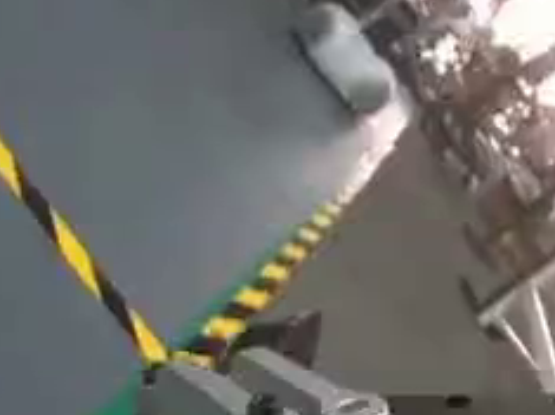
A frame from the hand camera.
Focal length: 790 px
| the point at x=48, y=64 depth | 161 cm |
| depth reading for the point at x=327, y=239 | 236 cm |
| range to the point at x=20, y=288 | 112 cm |
